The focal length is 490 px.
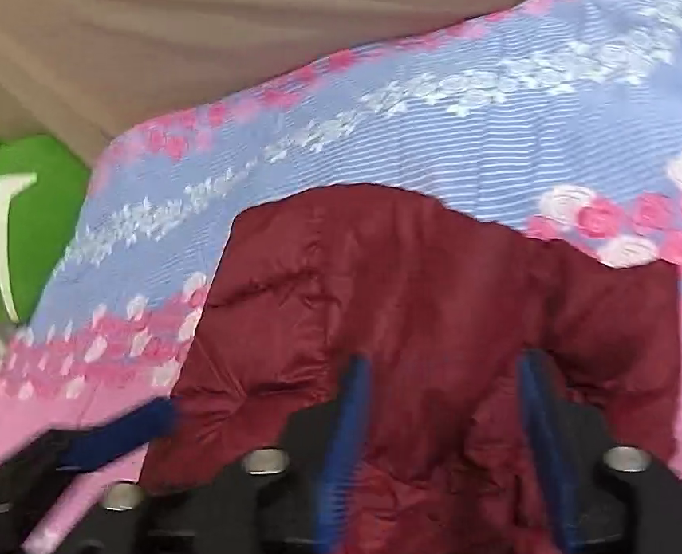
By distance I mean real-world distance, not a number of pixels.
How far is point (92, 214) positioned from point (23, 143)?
24.5 centimetres

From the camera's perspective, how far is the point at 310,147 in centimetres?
48.2

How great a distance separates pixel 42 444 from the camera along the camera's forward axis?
0.20 metres

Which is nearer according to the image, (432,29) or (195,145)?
(432,29)

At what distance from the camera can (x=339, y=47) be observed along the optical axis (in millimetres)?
532

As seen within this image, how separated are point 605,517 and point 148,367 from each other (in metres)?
0.49

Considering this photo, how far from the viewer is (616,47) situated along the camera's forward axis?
12.75 inches

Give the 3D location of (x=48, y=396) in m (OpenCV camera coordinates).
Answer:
(-0.428, 0.172, 0.605)

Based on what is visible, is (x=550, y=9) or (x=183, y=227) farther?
(x=183, y=227)

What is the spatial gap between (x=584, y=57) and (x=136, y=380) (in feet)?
1.74

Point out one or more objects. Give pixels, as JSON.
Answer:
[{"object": "jacket", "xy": [439, 300]}]

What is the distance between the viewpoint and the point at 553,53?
0.36 m

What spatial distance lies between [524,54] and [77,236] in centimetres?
70.7

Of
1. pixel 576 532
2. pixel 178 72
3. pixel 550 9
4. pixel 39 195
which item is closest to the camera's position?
pixel 576 532

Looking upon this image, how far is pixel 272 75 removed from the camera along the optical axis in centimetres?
58.9

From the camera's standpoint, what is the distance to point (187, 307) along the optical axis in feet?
1.68

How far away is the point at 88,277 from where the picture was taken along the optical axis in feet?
2.26

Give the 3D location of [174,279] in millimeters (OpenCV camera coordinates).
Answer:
(-196, 5, 556)
